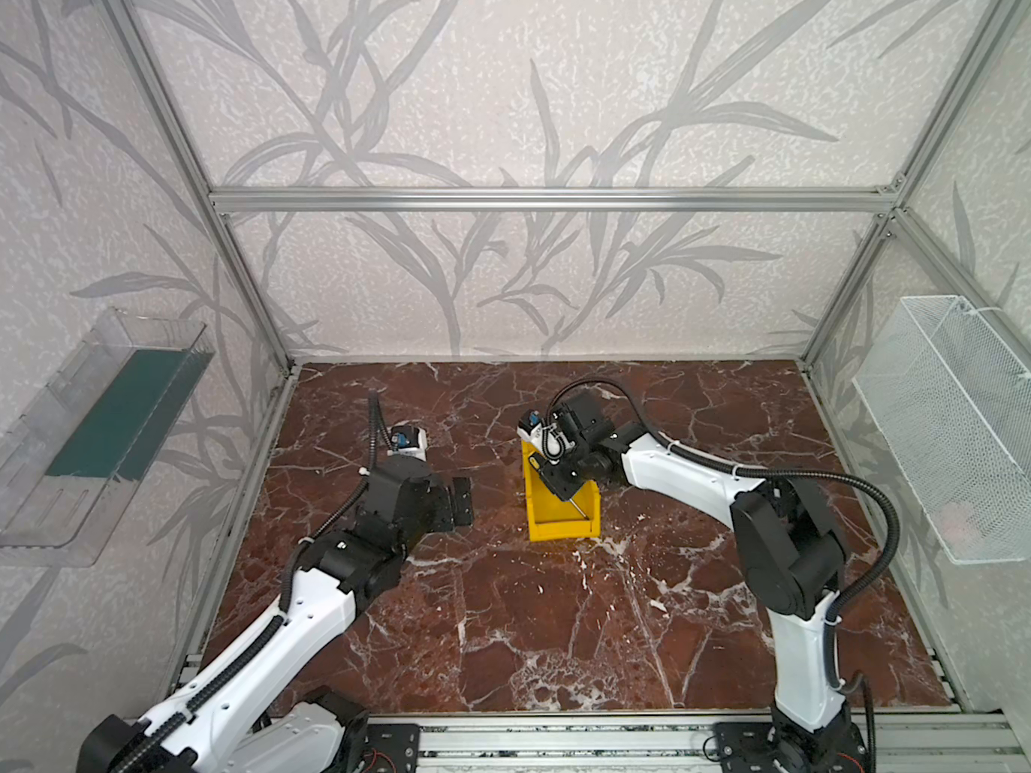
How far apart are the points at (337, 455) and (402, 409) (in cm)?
16.0
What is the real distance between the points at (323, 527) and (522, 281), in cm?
68.7
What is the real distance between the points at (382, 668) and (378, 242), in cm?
74.2
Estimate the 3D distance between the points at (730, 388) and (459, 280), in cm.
61.9
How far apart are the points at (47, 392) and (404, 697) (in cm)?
60.8
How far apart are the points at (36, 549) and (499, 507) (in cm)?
63.5
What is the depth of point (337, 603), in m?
0.524
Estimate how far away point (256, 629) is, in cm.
48.8
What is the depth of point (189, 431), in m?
0.957
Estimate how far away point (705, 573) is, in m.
0.929
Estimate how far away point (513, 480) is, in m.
1.042
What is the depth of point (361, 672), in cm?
82.7
